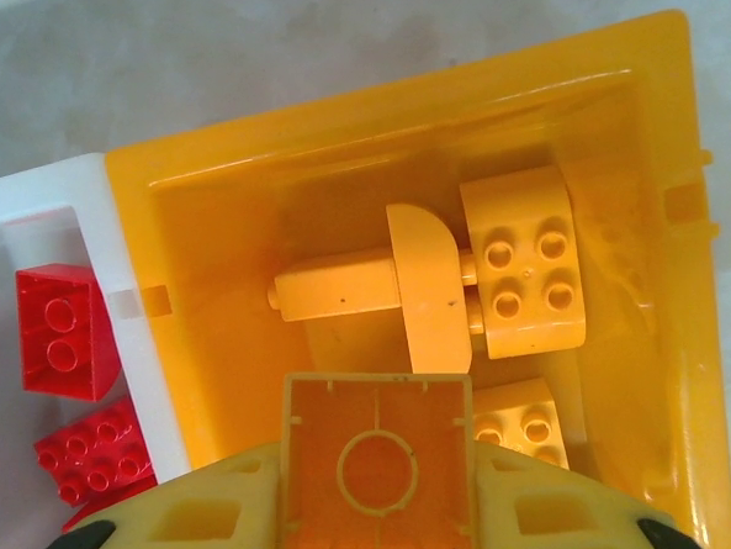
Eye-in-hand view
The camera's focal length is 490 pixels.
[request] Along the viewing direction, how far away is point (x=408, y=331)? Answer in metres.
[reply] 0.145
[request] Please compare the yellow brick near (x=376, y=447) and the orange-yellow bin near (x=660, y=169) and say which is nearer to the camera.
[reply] yellow brick
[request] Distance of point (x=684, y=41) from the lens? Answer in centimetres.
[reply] 9.4
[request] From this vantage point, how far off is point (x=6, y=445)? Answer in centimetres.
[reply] 20.1
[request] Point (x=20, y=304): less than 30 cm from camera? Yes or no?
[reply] Yes.
